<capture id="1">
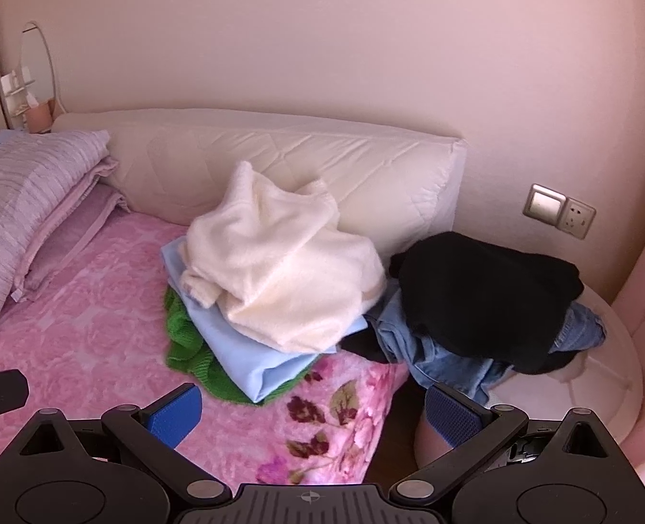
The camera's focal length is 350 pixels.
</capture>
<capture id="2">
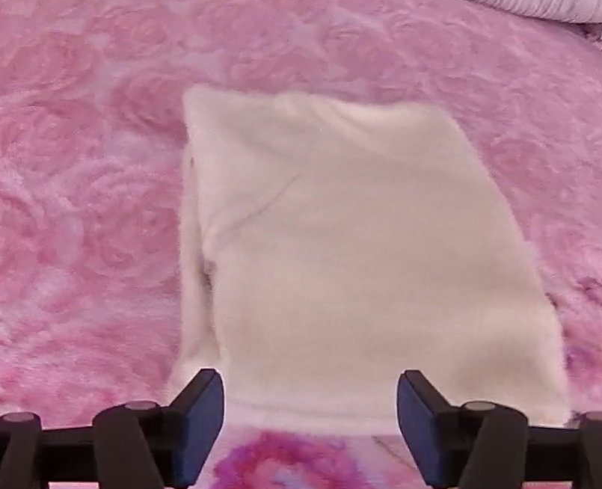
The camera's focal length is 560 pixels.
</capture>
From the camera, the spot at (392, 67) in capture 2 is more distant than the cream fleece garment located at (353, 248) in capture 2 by 30.1 cm.
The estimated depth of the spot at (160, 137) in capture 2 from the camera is 40.9 cm.
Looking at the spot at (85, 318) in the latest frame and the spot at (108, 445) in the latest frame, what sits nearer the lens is the spot at (108, 445) in the latest frame.
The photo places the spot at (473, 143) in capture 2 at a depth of 52.7 cm.
